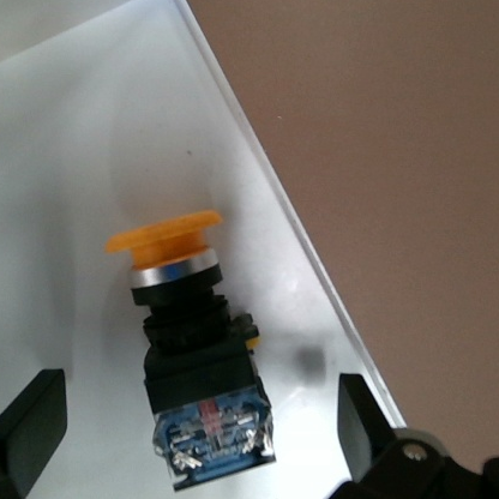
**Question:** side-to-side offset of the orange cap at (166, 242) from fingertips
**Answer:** Estimate: 1.1 centimeters to the left.

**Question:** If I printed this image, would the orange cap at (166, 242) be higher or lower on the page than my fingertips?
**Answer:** In the image, the orange cap at (166, 242) appears higher than the fingertips.

